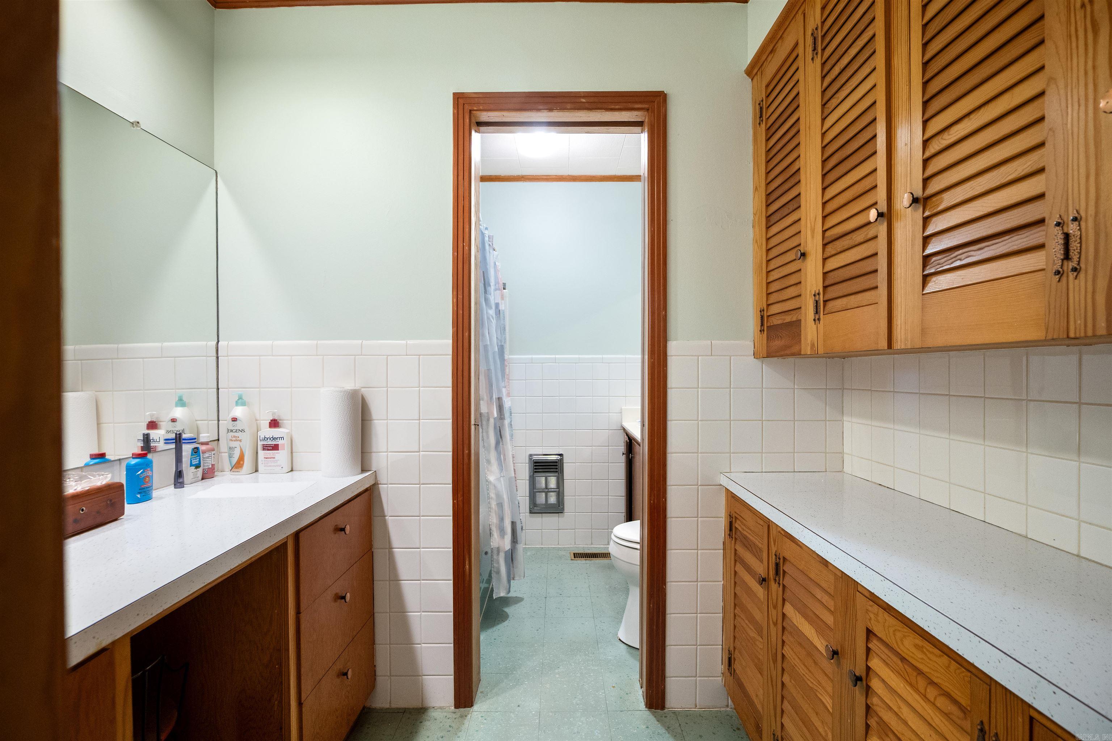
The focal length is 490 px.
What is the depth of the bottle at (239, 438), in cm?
165.2
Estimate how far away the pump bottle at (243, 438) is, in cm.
165.2
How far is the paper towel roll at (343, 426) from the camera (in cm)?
163.0
